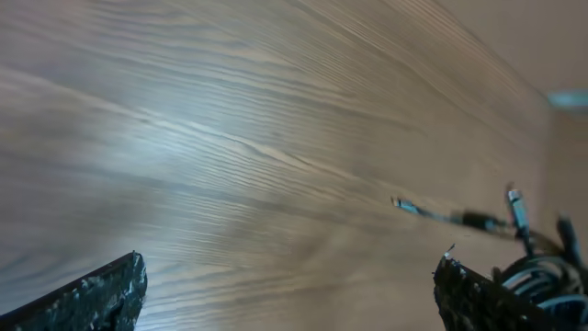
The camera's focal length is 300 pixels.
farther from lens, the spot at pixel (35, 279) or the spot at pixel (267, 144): The spot at pixel (267, 144)
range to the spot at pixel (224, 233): 0.376 metres
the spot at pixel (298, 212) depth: 0.432 metres
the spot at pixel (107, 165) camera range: 0.307 metres
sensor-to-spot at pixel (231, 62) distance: 0.372 metres
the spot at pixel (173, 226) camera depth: 0.343 metres
